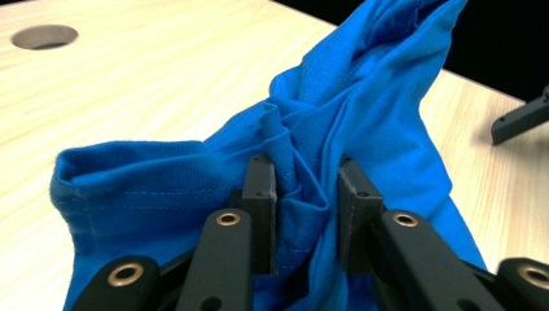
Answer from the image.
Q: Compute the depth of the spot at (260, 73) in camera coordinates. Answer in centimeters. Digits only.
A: 25.3
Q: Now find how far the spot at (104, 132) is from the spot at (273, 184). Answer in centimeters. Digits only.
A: 15.1
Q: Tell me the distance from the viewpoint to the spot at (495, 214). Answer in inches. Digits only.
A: 7.0
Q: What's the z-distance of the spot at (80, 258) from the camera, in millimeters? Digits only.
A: 87
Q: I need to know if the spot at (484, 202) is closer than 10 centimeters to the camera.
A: no
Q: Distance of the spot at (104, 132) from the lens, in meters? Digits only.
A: 0.183
